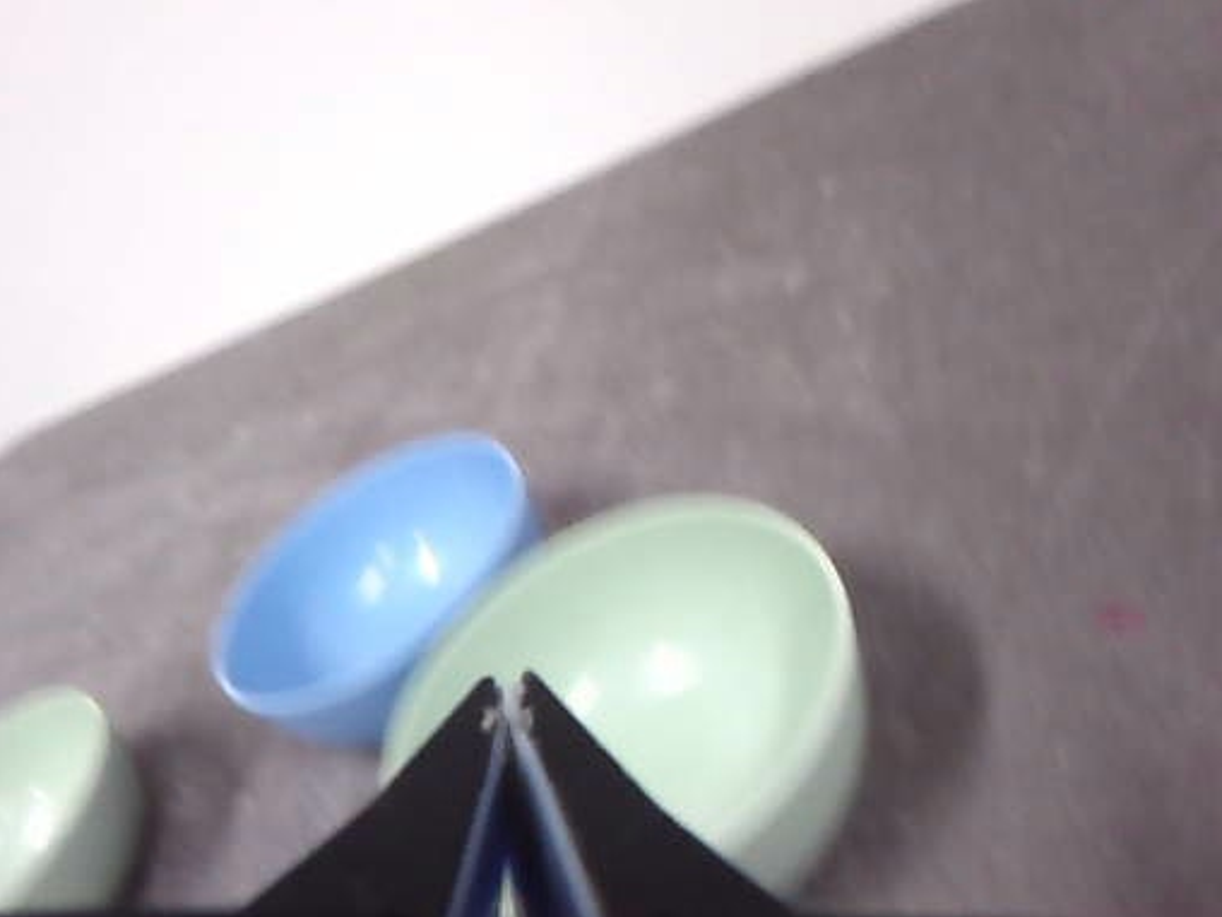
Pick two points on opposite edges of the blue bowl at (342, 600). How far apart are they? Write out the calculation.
Real size ≈ 13.0 cm
Edge pixels: (266, 716), (483, 436)
Apparent size = √((483 − 266)² + (716 − 436)²) = 354 px
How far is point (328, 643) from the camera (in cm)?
44.9
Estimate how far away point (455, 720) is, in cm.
11.6
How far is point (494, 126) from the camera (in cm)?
76.9
